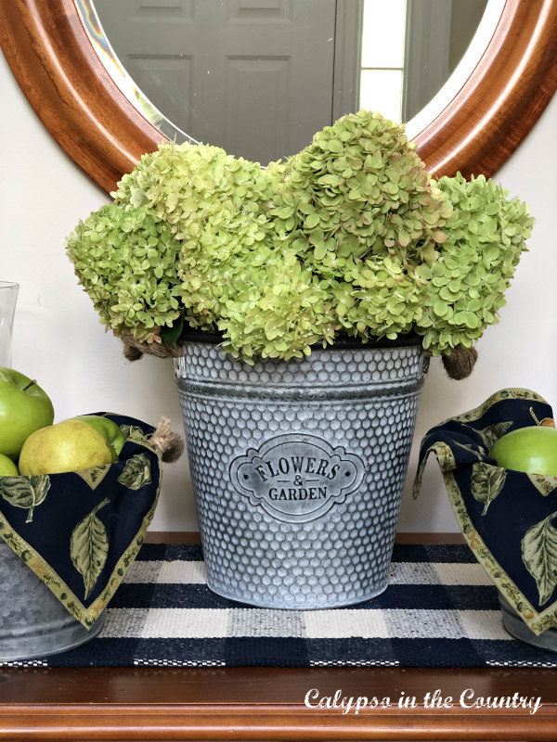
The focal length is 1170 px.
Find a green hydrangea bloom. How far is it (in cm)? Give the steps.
Location: (363, 222)
Endpoints: (341, 118), (389, 337)
Span in the image = sqrt((389 - 341)^2 + (337 - 118)^2) = 224 px
True span ≈ 18.3 cm
Distance from the camera = focal length * true span / span in the image = 1170 * 18.3 / 224 = 95.6 cm
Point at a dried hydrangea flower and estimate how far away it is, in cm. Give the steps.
Location: (472, 262)
Endpoints: (444, 351), (496, 185)
Span in the image = sqrt((496 - 444)^2 + (351 - 185)^2) = 174 px
True span ≈ 14.9 cm
Distance from the camera = focal length * true span / span in the image = 1170 * 14.9 / 174 = 100.2 cm
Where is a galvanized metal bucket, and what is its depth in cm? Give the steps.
Location: (299, 467)
Endpoints: (280, 607), (316, 349)
Span in the image = sqrt((316 - 280)^2 + (607 - 349)^2) = 260 px
True span ≈ 22.9 cm
Distance from the camera = focal length * true span / span in the image = 1170 * 22.9 / 260 = 103.0 cm
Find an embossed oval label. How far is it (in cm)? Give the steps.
Location: (296, 477)
Endpoints: (230, 478), (363, 475)
Span in the image = sqrt((363 - 230)^2 + (478 - 475)^2) = 133 px
True span ≈ 11.6 cm
Distance from the camera = focal length * true span / span in the image = 1170 * 11.6 / 133 = 102.0 cm
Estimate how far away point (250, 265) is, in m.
0.960
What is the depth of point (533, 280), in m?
1.280
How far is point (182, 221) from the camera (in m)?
0.968
